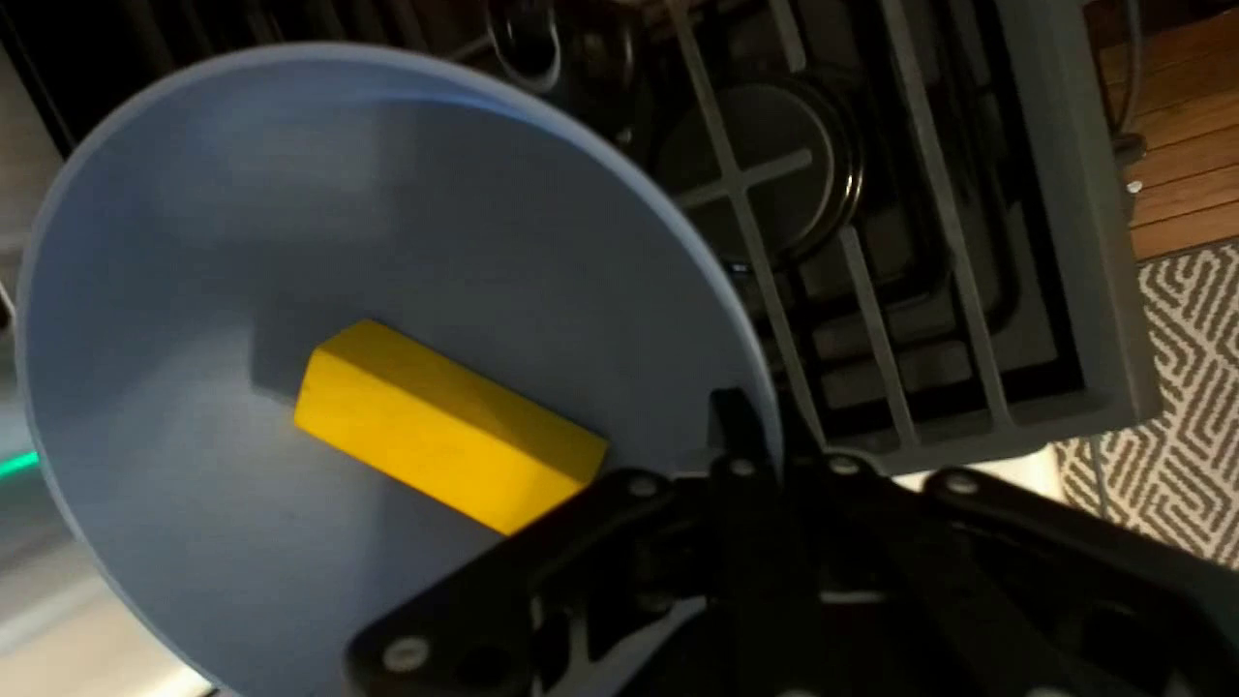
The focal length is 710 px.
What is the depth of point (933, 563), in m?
0.09
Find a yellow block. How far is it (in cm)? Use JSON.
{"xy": [414, 414], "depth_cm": 21.0}
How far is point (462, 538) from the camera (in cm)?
23.5
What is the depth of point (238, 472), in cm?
21.5
